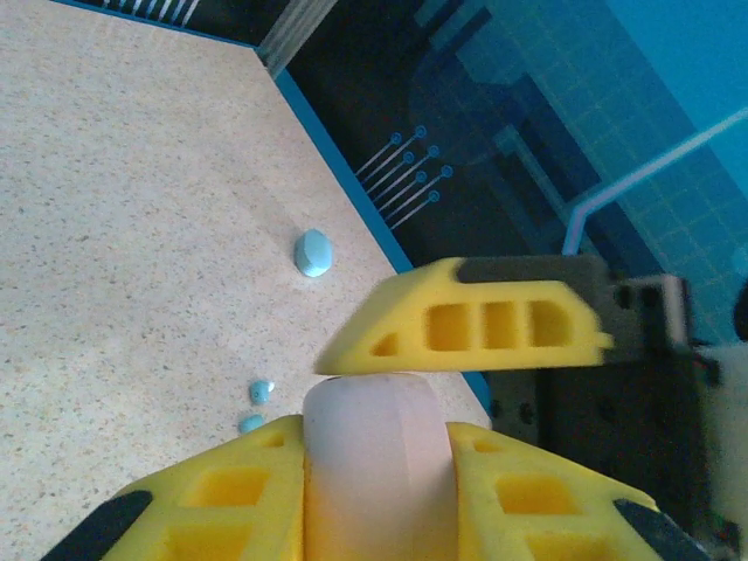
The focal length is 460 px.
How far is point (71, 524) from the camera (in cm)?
28.1
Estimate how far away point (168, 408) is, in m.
0.358
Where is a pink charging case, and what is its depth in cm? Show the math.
Pixel: (374, 468)
Edges: (306, 469), (452, 467)
Size in pixels = √((452 − 306)² + (469 − 467)²) = 146 px
Physical size ≈ 2.3 cm
Depth = focal length × physical size / size in pixels = 460 × 2.3 / 146 = 7.2 cm
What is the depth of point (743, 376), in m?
0.110
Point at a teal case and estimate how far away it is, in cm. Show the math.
Pixel: (313, 251)
Edges: (313, 229), (313, 277)
Size in pixels = 277 − 229 = 48 px
Physical size ≈ 6.0 cm
Depth = focal length × physical size / size in pixels = 460 × 6.0 / 48 = 57.5 cm
